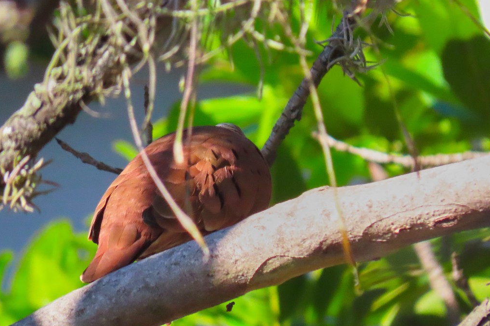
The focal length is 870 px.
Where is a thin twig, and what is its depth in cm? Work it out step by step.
Location: (397, 158)
Endpoints: (313, 137), (488, 152)
Size in pixels = √((488 − 313)² + (152 − 137)²) = 176 px
True size ≈ 12.5 cm
Distance from the camera = focal length × true size ÷ size in pixels = 870 × 12.5 ÷ 176 = 61.8 cm
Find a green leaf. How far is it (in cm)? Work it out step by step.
Location: (46, 268)
Endpoints: (19, 313), (71, 226)
Size in pixels = √((71 − 19)² + (313 − 226)²) = 101 px
True size ≈ 8.9 cm
Distance from the camera = focal length × true size ÷ size in pixels = 870 × 8.9 ÷ 101 = 76.7 cm
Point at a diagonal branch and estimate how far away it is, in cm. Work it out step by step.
Location: (305, 91)
Endpoints: (264, 157), (349, 18)
Size in pixels = √((349 − 264)² + (157 − 18)²) = 163 px
True size ≈ 9.9 cm
Distance from the camera = focal length × true size ÷ size in pixels = 870 × 9.9 ÷ 163 = 52.8 cm
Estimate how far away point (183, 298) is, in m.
0.40
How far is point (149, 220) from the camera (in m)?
0.46
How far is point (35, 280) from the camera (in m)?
0.74
